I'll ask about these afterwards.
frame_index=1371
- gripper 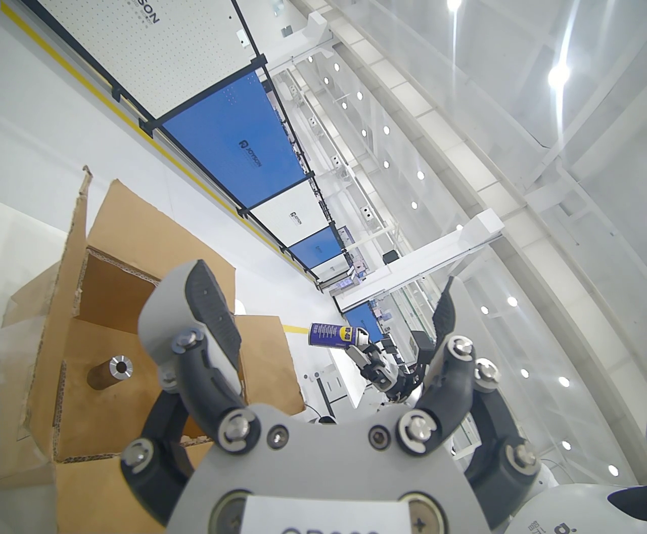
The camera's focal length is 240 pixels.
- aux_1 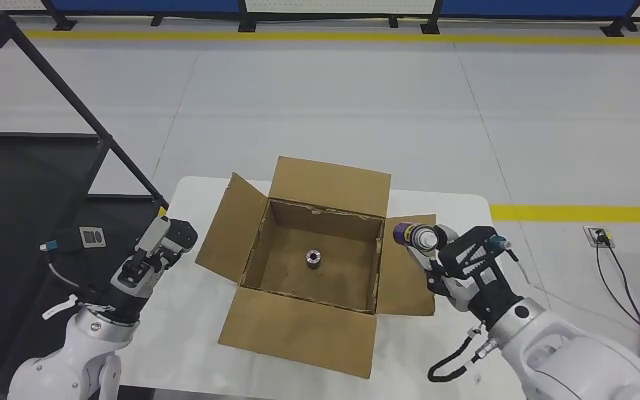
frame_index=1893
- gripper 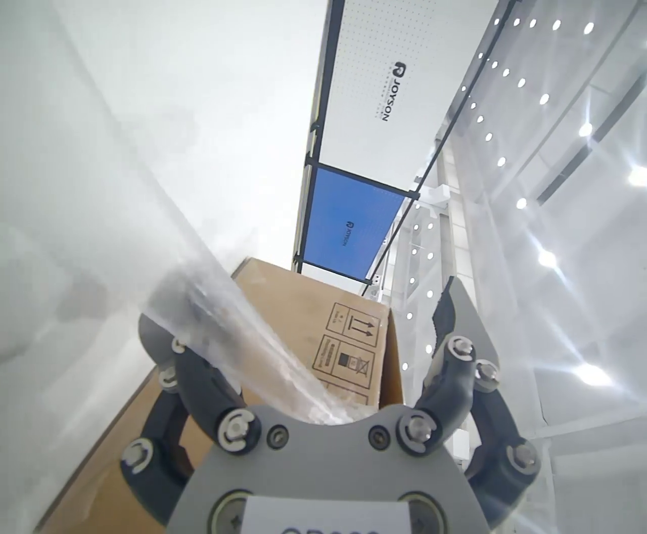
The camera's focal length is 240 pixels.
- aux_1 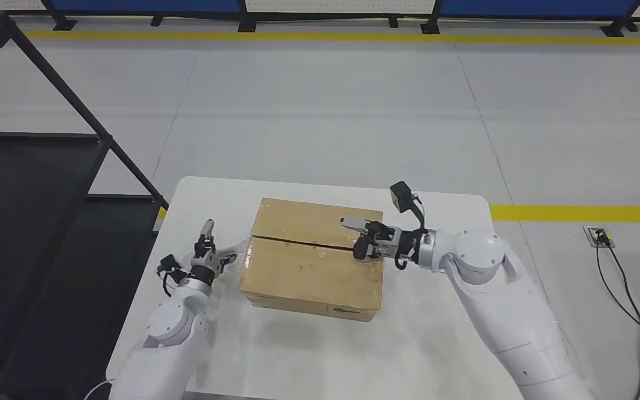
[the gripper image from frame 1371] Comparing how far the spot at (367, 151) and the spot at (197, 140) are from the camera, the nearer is the spot at (197, 140).
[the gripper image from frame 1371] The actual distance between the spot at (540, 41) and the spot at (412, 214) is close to 16 ft.
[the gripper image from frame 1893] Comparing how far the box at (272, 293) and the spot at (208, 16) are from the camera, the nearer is the spot at (208, 16).
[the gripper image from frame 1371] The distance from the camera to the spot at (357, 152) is 27 ft.
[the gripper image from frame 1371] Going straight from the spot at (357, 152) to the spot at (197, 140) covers 22 ft.
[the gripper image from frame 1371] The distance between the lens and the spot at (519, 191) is 16 ft.
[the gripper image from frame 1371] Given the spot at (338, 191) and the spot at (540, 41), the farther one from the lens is the spot at (338, 191).
